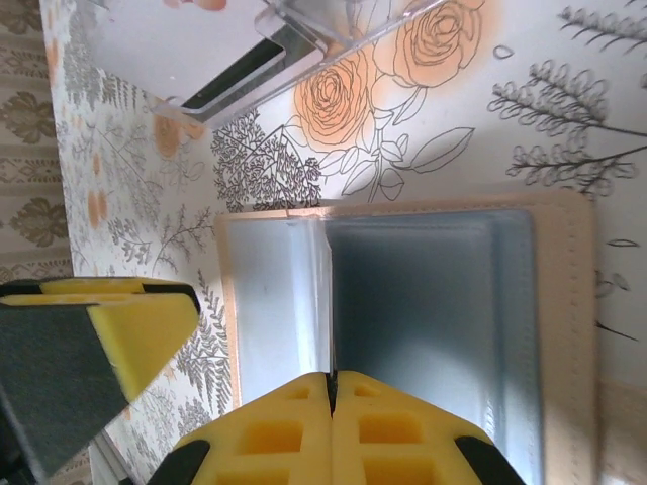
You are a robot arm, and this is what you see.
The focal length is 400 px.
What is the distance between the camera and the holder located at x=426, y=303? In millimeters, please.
111 millimeters
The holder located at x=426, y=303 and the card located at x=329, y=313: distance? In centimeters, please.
4.0 centimeters
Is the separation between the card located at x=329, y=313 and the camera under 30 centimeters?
yes
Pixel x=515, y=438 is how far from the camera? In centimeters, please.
9.7 centimeters
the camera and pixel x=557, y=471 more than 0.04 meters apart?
yes
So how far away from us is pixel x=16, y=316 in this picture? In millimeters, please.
116 millimeters
